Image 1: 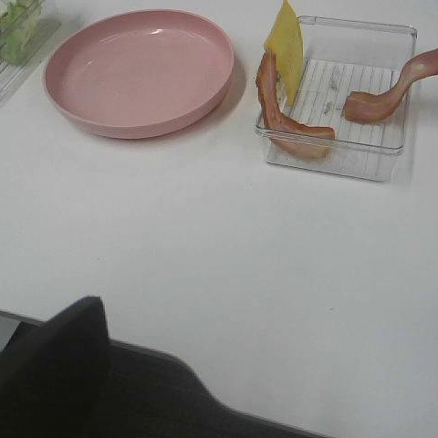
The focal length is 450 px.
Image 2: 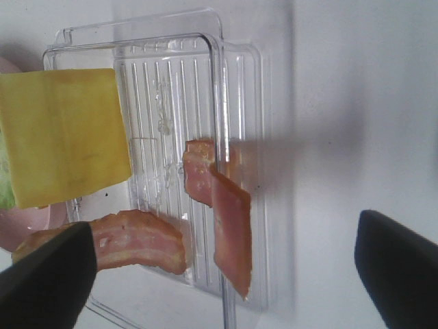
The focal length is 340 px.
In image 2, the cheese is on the left.
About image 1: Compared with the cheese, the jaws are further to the left in the image.
